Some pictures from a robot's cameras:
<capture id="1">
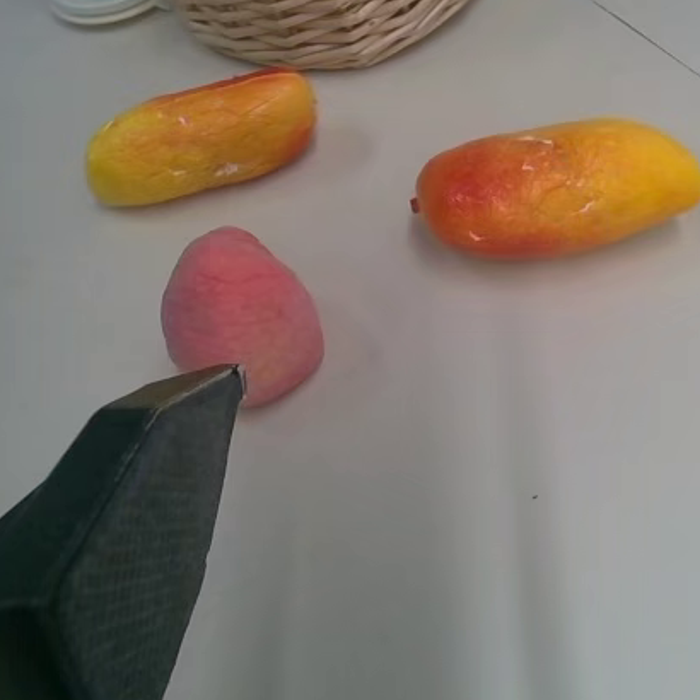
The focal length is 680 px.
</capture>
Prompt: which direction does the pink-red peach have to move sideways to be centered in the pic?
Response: right

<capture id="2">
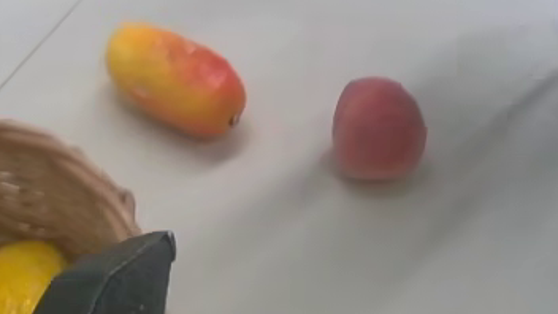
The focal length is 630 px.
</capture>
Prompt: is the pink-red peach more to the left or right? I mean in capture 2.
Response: right

